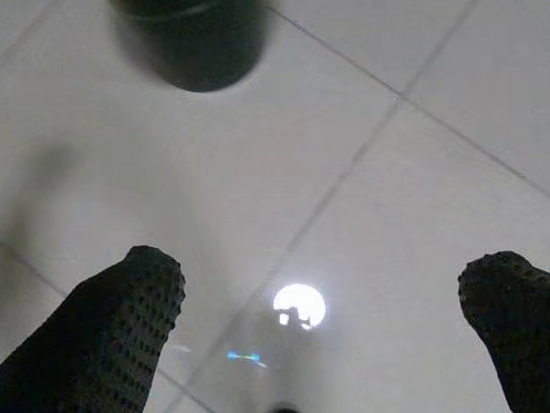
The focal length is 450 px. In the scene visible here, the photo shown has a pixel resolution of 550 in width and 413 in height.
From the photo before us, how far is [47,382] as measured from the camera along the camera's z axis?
2.39 inches

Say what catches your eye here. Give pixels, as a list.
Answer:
- black bin (182,21)

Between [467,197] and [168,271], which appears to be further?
[467,197]

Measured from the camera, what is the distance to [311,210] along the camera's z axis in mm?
664

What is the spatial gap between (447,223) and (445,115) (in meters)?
0.168

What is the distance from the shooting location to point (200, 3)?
527mm

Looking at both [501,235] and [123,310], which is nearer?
[123,310]

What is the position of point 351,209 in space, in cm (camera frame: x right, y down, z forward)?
(11.3, 0.5, 66.0)

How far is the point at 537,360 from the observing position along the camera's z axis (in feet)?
0.238

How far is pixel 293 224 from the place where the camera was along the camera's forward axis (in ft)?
2.171

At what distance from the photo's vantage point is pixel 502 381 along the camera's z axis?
3.33 inches

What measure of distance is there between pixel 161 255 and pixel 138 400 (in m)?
0.029

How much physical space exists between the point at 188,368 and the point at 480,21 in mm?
699

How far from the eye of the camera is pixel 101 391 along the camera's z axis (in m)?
0.067

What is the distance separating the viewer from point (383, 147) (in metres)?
0.676

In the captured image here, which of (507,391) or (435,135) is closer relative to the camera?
(507,391)

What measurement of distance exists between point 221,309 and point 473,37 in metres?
0.578

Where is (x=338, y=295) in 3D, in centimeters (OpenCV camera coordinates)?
(9.0, 12.7, 63.4)
